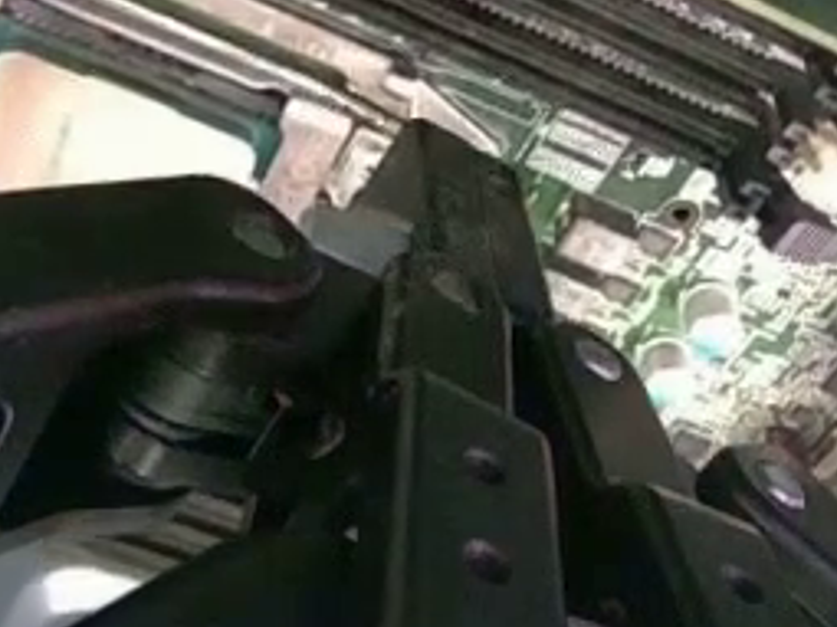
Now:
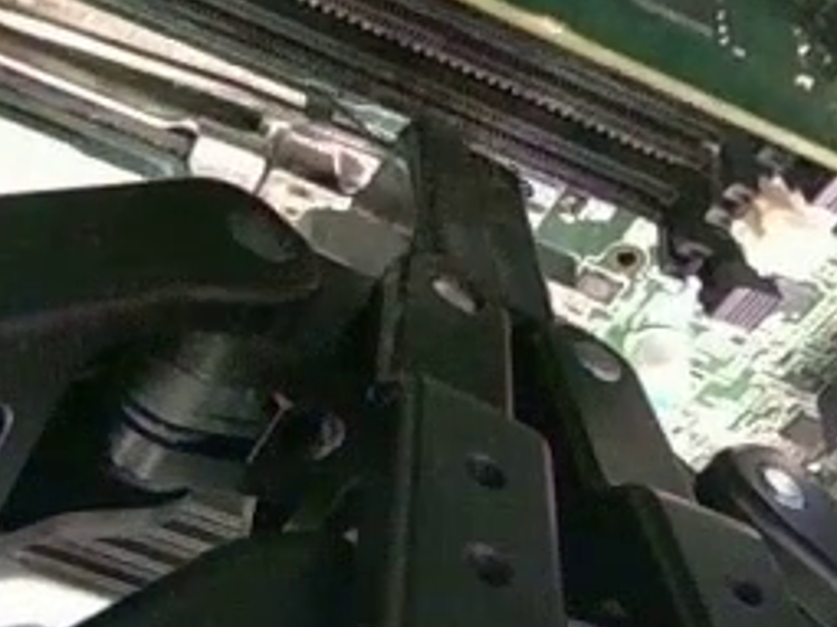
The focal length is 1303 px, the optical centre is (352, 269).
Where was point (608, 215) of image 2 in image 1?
[666, 169]
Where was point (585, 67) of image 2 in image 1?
[660, 13]
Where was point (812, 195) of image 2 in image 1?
out of view
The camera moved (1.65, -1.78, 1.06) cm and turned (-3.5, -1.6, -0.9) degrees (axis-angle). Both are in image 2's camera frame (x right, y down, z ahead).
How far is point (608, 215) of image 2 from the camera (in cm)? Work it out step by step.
In image 1: (666, 169)
Lens distortion: small
With the camera's turn undone = (666, 169) rotated by (3.5, 1.6, 0.9) degrees = (709, 93)
Disparity in y = 93 - 215 = -122 px
Pixels from centre = 93 - 269 = -176 px
Depth = (focal length * move down - pixels from centre * move ahead) / disparity = (1303 * (-1.78) - (-176) * 1.06) / (-122) = (-2319.34 - (-186.56)) / (-122) = -2132.78 / (-122) = 17.5 cm
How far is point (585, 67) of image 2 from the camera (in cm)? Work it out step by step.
In image 1: (660, 13)
Lens distortion: small
With the camera's turn undone = (660, 13) rotated by (3.5, 1.6, 0.9) degrees = (708, -68)
Disparity in y = -68 - 67 = -135 px
Pixels from centre = -68 - 269 = -337 px
Depth = (focal length * move down - pixels from centre * move ahead) / disparity = (1303 * (-1.78) - (-337) * 1.06) / (-135) = (-2319.34 - (-357.22)) / (-135) = -1962.12 / (-135) = 14.5 cm
